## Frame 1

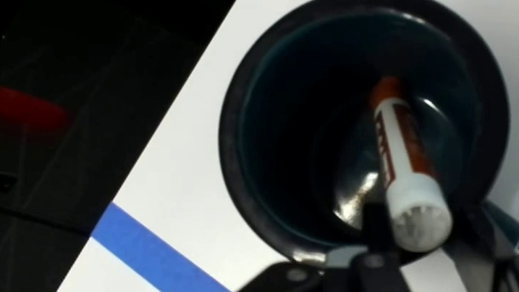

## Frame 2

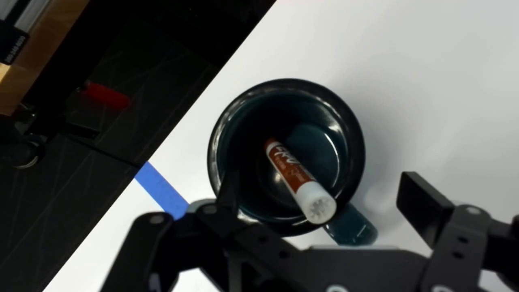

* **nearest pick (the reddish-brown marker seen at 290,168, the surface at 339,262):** the surface at 339,262
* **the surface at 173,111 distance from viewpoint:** 1.275 m
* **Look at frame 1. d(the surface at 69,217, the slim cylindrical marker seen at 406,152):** 1.284 m
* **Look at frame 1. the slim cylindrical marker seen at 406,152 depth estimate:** 0.180 m
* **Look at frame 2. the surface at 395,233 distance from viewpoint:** 0.251 m
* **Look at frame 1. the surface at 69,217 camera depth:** 1.347 m
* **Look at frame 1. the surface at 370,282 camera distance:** 0.112 m
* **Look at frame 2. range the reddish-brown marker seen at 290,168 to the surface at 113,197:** 1.329 m
